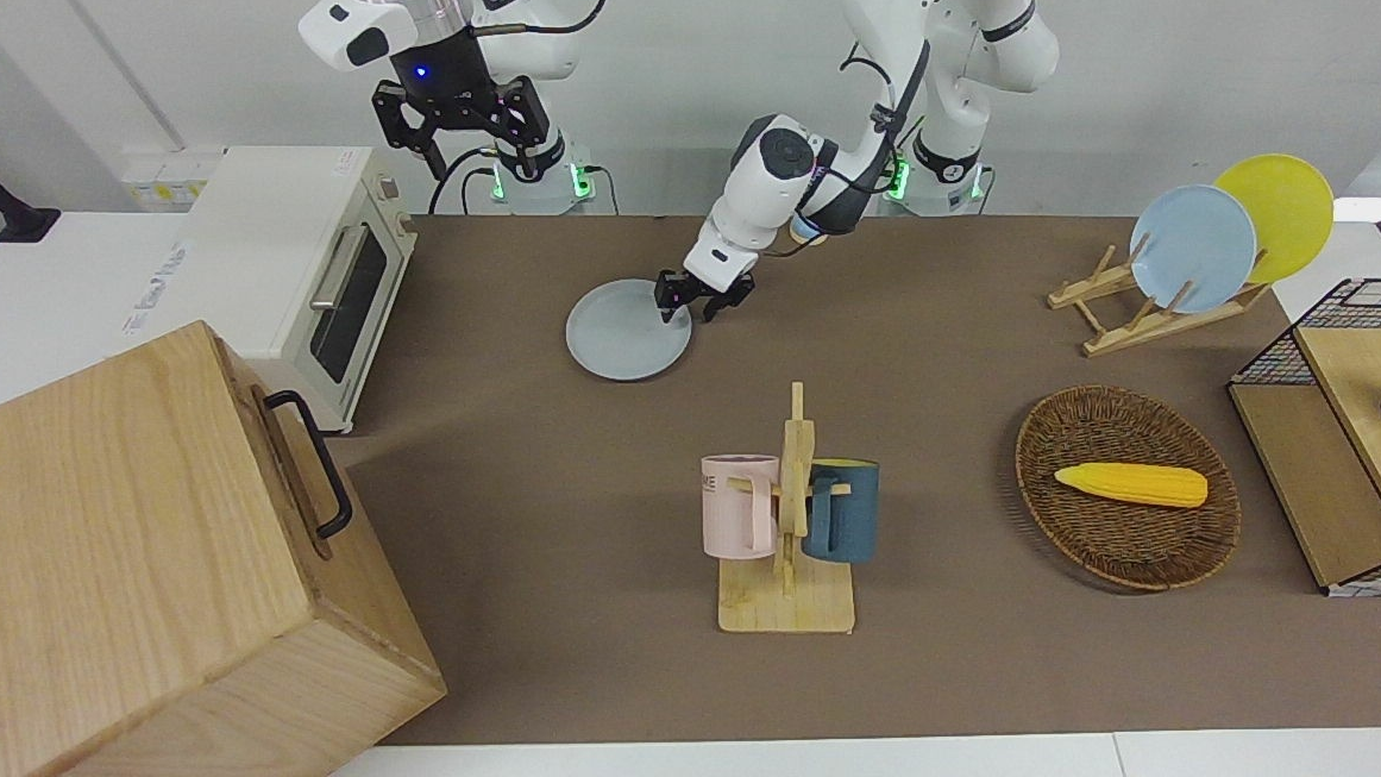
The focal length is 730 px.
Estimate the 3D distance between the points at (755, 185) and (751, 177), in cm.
1.0
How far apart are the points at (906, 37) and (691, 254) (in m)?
0.359
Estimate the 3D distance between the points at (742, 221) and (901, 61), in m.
0.266
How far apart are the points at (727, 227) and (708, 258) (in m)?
0.045
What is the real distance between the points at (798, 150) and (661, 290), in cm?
28.7
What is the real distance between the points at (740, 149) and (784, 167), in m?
0.098
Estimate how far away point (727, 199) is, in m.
0.885
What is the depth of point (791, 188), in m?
0.840
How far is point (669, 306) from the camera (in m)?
1.046
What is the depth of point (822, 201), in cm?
92.2
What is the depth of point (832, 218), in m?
0.932
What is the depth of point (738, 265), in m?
0.916
